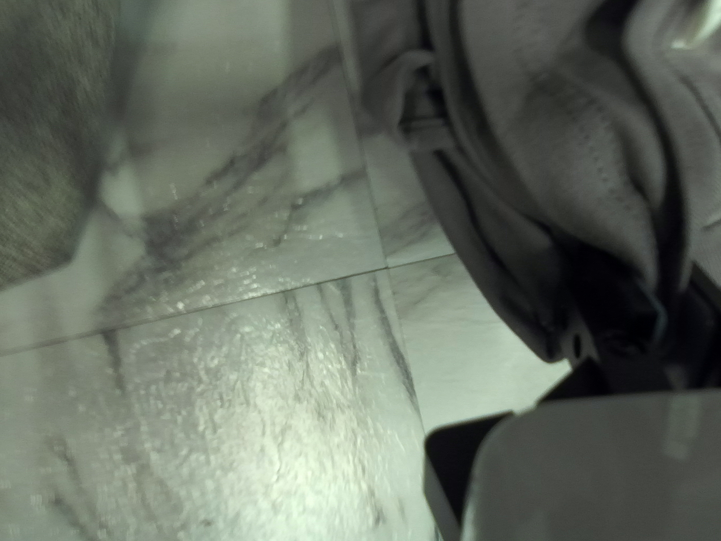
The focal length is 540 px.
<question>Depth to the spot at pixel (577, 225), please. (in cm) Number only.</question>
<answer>13.9</answer>
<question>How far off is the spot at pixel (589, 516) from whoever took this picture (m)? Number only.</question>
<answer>0.064</answer>
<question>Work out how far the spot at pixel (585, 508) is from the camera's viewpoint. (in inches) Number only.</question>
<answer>2.6</answer>
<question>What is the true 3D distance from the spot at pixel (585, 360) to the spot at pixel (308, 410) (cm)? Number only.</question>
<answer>16.1</answer>
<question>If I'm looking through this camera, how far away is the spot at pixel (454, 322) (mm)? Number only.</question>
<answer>239</answer>
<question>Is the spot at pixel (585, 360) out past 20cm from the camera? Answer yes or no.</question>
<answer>No</answer>
